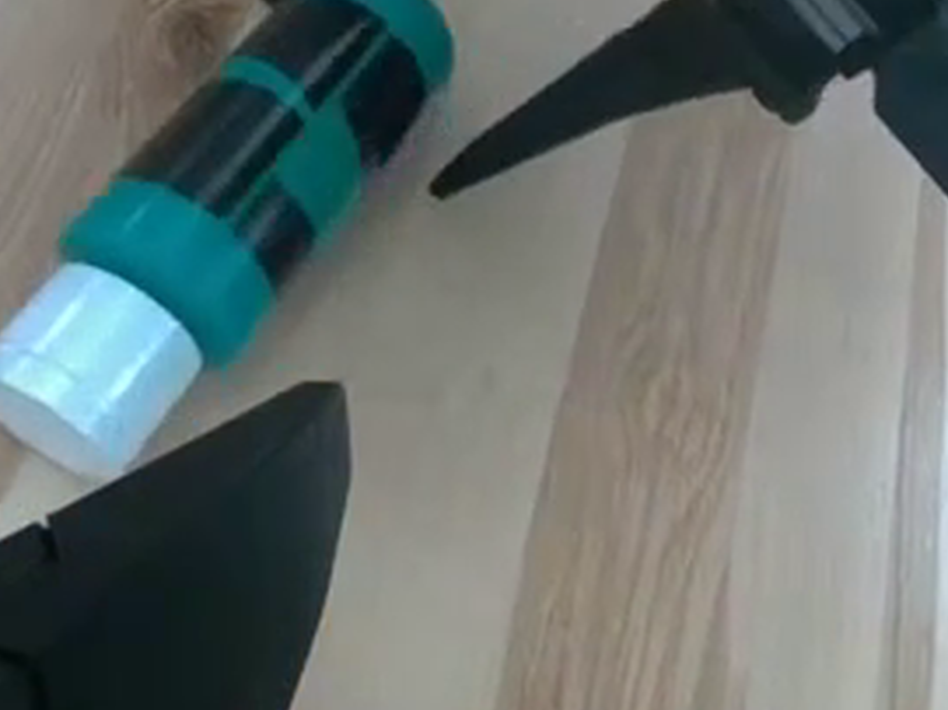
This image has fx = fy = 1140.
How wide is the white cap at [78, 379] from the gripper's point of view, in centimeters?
Approximately 2.6 cm.

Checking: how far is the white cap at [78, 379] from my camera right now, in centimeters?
Approximately 16.5 cm.

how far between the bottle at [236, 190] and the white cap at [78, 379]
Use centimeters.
Approximately 3.6 cm.

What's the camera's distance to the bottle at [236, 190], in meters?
Approximately 0.180 m.

